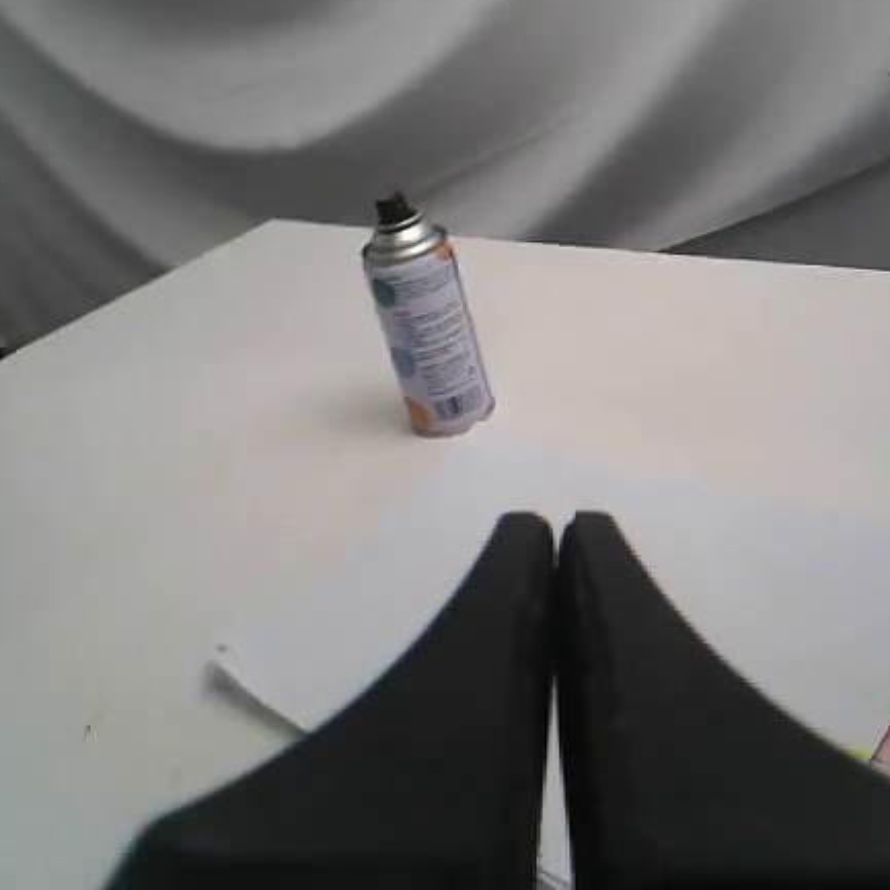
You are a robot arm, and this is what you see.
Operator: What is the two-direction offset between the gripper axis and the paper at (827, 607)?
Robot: It's 13.0 cm to the right and 19.3 cm down.
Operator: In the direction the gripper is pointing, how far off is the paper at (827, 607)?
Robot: Close to 28.7 cm.
